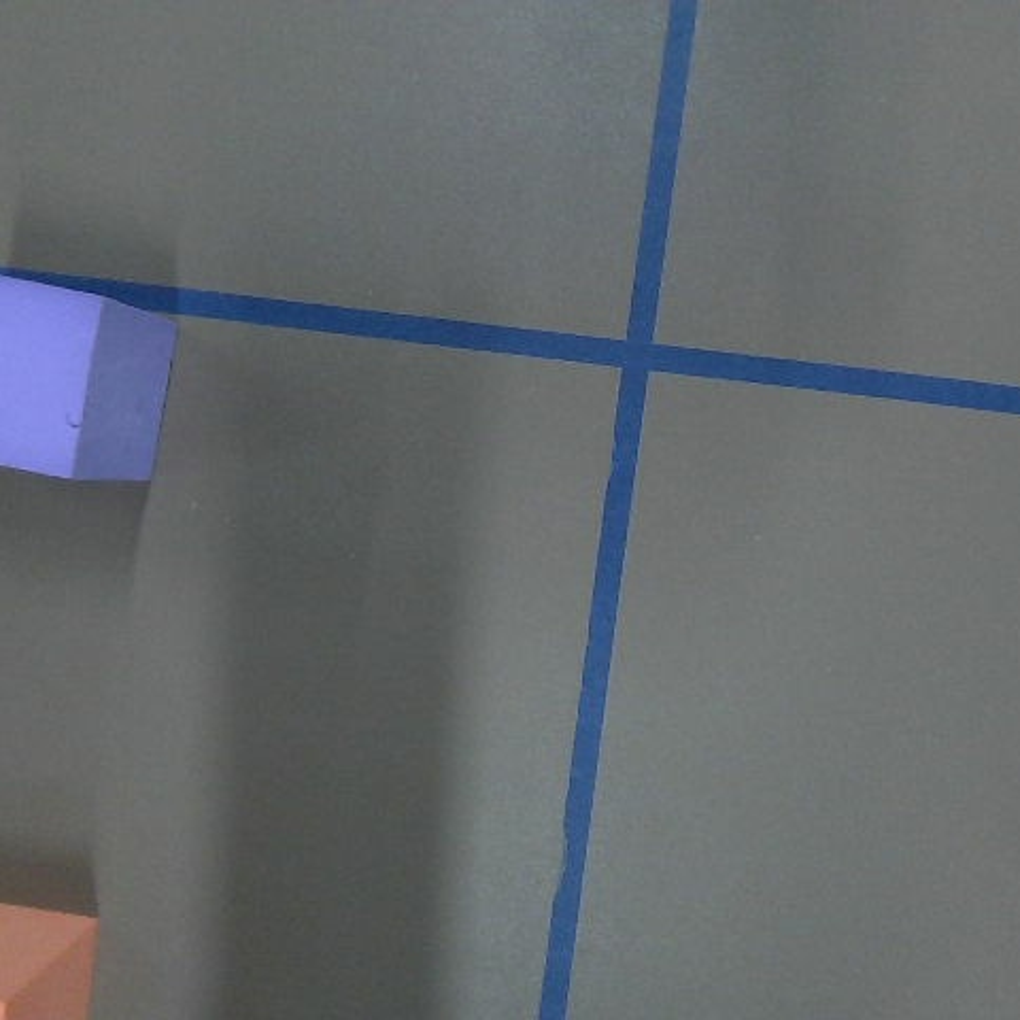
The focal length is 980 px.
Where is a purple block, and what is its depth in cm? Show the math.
Location: (35, 377)
Opposite edges: (18, 469), (52, 287)
Size in the image = √((52 − 18)² + (469 − 287)²) = 185 px
Physical size ≈ 5.9 cm
Depth = focal length × physical size / size in the image = 980 × 5.9 / 185 = 31.3 cm
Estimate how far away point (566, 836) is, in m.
0.374
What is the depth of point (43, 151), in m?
0.375
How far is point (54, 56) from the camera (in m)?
0.374
